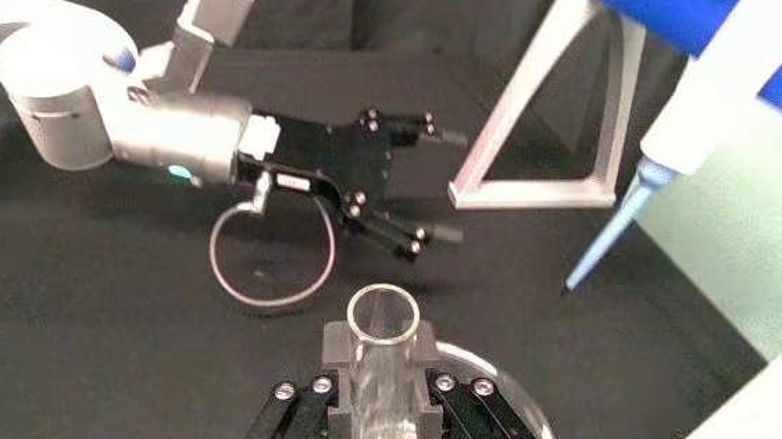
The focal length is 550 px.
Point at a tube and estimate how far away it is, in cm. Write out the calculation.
Pixel: (385, 391)
Opposite edges: (350, 366), (413, 366)
Apparent span = 413 - 350 = 63 px
Actual span ≈ 1.6 cm
Depth = focal length * actual span / apparent span = 550 * 1.6 / 63 = 14.0 cm
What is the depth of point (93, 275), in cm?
40.0
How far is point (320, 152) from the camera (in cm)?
35.1
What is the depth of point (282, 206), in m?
0.483
